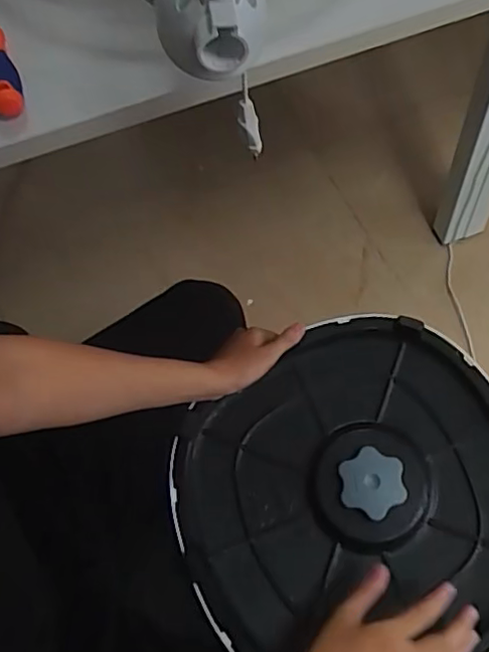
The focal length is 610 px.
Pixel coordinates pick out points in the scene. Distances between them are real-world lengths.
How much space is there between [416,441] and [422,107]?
997mm

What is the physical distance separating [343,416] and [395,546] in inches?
6.11

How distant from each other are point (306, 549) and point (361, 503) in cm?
8.0

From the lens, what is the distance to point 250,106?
0.544 m

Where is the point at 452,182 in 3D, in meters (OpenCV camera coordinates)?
(0.447, -0.309, 1.288)

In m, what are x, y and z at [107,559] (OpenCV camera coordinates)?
(-0.136, 0.232, 0.619)

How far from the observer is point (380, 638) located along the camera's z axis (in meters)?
0.567

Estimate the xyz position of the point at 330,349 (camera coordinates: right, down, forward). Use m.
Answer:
(0.107, 0.029, 0.758)

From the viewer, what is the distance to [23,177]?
1.390 meters

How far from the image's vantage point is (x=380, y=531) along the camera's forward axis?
68.5 cm

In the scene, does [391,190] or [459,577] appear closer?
[459,577]

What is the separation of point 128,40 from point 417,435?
0.538m

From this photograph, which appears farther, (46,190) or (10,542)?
(46,190)

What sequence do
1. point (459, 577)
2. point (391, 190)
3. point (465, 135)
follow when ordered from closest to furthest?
point (459, 577) → point (465, 135) → point (391, 190)

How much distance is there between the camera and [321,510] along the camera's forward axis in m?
0.699

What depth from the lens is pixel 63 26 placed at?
23.97 inches

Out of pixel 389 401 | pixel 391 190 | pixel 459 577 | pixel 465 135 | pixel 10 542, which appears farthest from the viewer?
pixel 391 190

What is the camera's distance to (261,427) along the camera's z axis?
0.744 meters

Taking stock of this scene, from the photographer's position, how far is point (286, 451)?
73.4cm

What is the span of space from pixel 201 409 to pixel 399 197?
0.823 metres

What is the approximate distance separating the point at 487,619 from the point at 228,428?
0.342m

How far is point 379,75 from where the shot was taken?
1285 mm

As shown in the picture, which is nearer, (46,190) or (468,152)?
(468,152)
